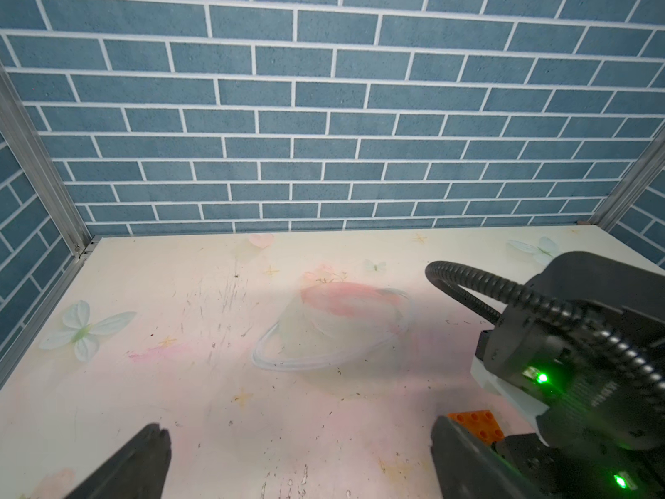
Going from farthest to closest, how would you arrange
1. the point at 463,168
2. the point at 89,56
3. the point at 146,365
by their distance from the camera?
the point at 463,168
the point at 89,56
the point at 146,365

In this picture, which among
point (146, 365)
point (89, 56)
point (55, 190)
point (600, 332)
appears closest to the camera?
point (600, 332)

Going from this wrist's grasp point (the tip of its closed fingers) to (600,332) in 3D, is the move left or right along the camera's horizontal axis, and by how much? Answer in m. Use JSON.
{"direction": "right", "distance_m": 0.106}

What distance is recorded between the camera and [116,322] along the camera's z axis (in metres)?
0.36

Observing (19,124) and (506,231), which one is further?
(506,231)

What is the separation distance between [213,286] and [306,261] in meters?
0.17

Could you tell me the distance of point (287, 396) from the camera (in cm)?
32.5

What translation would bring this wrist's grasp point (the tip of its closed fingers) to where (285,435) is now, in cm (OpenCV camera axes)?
(-4.1, 13.6, 20.1)

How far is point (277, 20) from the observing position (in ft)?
1.33

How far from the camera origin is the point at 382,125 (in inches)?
20.57

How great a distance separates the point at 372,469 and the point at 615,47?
0.70 metres

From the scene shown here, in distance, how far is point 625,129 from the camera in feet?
2.05

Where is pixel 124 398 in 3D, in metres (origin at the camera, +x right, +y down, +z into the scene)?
(-0.245, 0.164, 0.293)

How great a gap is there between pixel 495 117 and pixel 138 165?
2.123ft

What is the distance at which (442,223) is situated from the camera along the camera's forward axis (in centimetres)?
68.2

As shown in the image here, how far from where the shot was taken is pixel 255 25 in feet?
1.32

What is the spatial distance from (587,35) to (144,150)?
735 millimetres

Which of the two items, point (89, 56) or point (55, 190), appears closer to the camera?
point (89, 56)

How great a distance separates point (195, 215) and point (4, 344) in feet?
1.13

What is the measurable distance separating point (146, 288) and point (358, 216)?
0.43m

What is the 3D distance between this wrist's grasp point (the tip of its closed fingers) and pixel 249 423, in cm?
25.5

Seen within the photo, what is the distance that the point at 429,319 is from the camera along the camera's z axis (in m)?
0.45

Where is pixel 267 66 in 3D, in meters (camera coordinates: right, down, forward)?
(-0.103, -0.259, 0.433)

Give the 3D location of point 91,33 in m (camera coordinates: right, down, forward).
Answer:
(-0.332, -0.278, 0.364)

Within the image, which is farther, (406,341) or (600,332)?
(406,341)

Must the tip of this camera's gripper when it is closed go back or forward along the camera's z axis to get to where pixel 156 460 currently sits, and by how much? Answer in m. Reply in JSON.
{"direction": "back", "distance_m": 0.018}

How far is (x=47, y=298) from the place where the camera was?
0.42 metres
